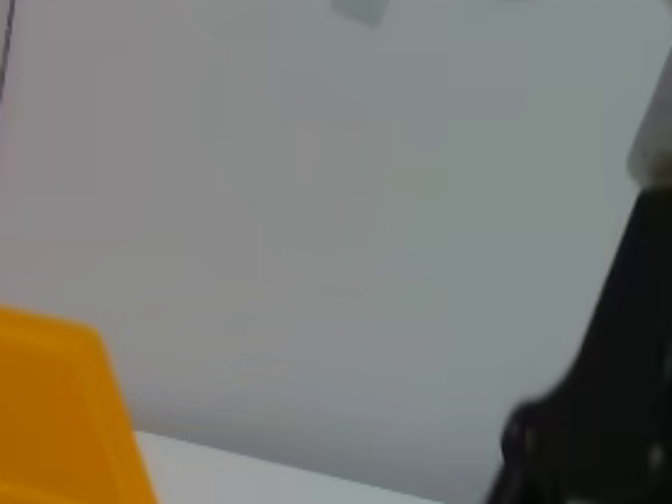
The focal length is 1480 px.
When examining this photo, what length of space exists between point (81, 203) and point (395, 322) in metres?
0.195

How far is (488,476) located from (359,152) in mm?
198

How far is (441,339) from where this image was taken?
83.9 centimetres

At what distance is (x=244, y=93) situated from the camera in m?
0.848

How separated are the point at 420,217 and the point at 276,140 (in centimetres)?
9.3

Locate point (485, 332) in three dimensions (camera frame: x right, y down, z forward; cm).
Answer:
(8.5, 4.6, 83.4)

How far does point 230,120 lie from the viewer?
0.851 metres

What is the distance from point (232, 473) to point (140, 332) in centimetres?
12.2

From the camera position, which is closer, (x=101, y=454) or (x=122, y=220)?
(x=101, y=454)

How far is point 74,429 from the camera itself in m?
0.520

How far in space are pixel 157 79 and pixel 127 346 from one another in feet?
0.513

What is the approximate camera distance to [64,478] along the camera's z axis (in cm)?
52.2

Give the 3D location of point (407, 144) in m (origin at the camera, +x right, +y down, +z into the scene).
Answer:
(0.040, -0.060, 0.833)

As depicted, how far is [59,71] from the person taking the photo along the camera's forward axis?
86.8cm

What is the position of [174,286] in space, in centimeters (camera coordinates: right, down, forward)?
(-9.3, 2.0, 86.6)

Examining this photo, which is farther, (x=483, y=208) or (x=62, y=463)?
(x=483, y=208)

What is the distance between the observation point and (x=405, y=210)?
837 mm

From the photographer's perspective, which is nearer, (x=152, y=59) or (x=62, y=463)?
(x=62, y=463)

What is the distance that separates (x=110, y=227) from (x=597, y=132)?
0.936 ft

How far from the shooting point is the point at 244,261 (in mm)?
857

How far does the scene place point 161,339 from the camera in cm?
87.0
